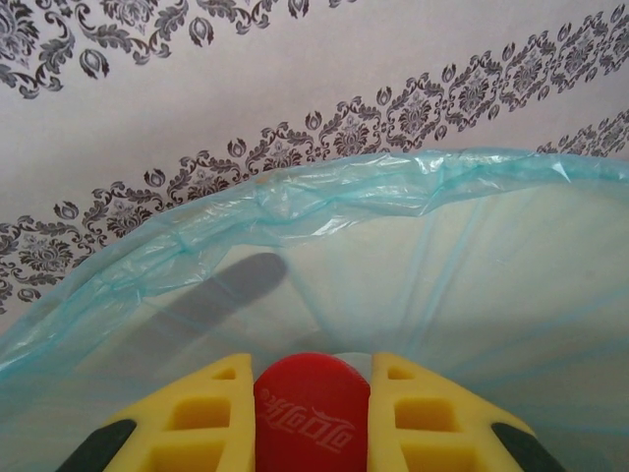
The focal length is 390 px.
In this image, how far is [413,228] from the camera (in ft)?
0.52

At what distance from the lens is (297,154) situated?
298 mm

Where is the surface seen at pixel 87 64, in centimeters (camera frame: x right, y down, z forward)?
(-11.6, -9.2, 20.2)

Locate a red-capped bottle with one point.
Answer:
(312, 418)

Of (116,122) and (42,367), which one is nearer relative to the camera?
(42,367)

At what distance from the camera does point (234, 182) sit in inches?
11.46

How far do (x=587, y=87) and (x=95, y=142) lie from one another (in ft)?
1.49

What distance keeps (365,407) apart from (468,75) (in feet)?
1.05

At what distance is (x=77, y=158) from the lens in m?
0.23

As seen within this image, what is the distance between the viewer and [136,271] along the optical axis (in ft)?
0.41

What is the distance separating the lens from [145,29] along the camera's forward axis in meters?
0.20

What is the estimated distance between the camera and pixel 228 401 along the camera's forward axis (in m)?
0.07

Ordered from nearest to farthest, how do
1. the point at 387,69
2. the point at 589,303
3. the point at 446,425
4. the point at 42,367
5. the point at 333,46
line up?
the point at 446,425 → the point at 42,367 → the point at 589,303 → the point at 333,46 → the point at 387,69

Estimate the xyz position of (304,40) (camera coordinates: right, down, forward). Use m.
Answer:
(-0.002, -0.125, 0.242)

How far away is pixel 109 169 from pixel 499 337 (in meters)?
0.24

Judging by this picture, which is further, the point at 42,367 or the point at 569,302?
the point at 569,302

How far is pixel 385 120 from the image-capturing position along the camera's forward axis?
31.2 centimetres

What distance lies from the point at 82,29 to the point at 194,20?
5.6 cm
